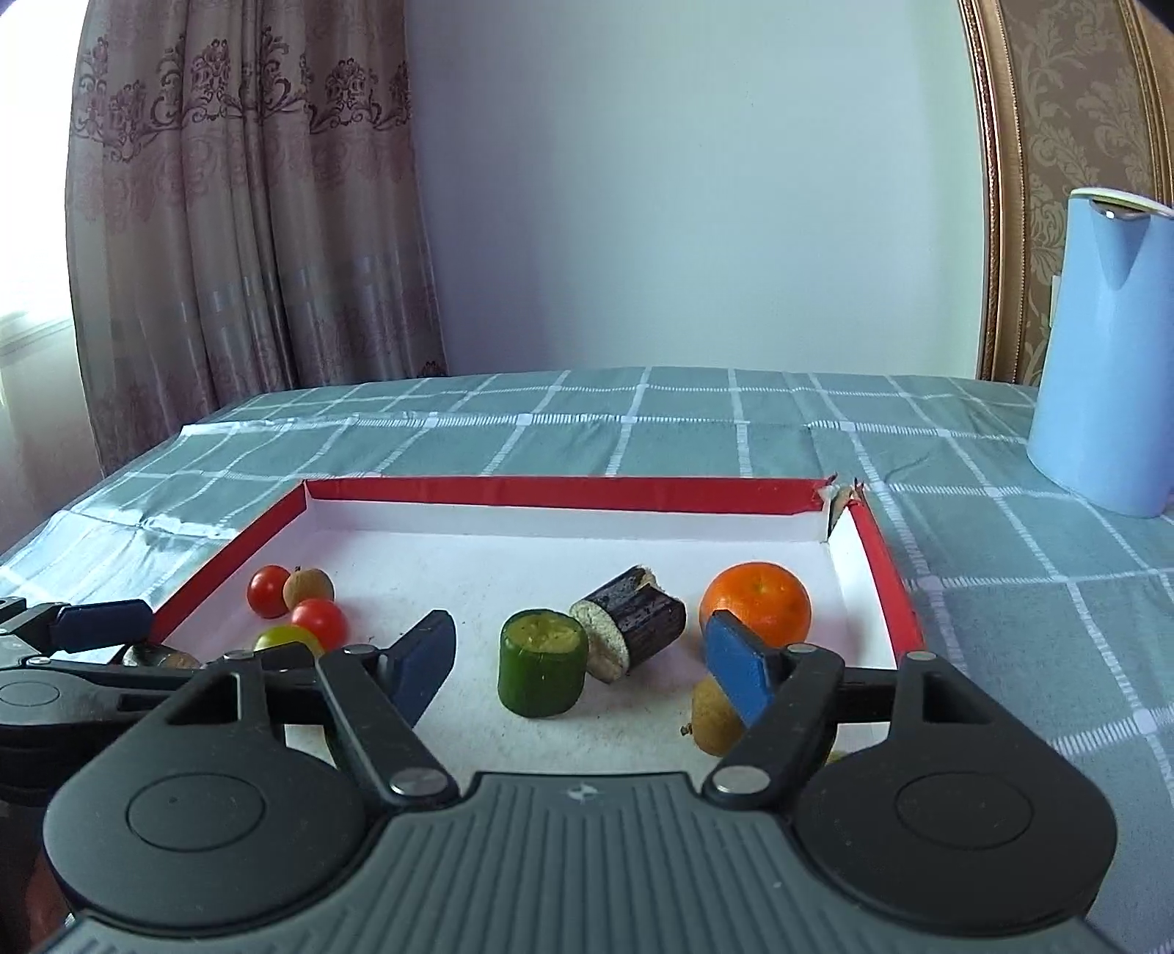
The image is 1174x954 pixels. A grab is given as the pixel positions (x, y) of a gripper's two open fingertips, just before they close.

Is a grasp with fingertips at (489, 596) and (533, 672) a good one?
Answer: No

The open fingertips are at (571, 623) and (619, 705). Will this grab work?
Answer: Yes

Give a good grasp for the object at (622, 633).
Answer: [[478, 681], [691, 622]]

